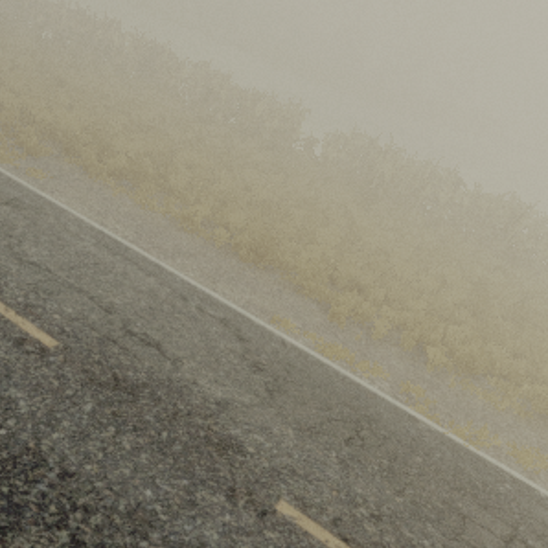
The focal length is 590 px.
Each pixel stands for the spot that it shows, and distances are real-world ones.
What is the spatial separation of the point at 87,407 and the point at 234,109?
73.6 ft

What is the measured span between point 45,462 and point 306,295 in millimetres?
7382

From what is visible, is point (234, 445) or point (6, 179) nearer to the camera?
point (234, 445)

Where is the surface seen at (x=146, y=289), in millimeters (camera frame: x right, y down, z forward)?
(-2125, 298, 9631)

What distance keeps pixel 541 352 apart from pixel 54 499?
10789 mm

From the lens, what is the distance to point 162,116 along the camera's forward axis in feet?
72.3

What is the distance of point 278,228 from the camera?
1478cm

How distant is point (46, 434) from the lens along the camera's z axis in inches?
232

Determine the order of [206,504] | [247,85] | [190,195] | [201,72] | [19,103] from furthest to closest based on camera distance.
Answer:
1. [247,85]
2. [201,72]
3. [19,103]
4. [190,195]
5. [206,504]

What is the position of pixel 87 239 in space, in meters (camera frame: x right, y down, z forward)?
(-3.38, -0.56, 10.60)

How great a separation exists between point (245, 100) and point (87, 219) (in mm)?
14234

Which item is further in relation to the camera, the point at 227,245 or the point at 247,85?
the point at 247,85

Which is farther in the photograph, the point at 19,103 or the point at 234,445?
the point at 19,103

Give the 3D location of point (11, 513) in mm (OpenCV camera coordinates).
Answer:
(-2378, 2170, 4922)

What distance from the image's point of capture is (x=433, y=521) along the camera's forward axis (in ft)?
22.2

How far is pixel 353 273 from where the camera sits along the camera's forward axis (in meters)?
13.7

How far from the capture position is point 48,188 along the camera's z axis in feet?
41.5

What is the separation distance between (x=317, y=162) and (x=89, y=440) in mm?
18462

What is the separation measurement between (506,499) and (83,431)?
18.5 ft

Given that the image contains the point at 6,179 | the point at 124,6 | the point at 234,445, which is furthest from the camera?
the point at 124,6

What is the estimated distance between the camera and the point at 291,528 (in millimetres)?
5866

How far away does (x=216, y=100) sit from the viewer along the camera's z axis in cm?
2453
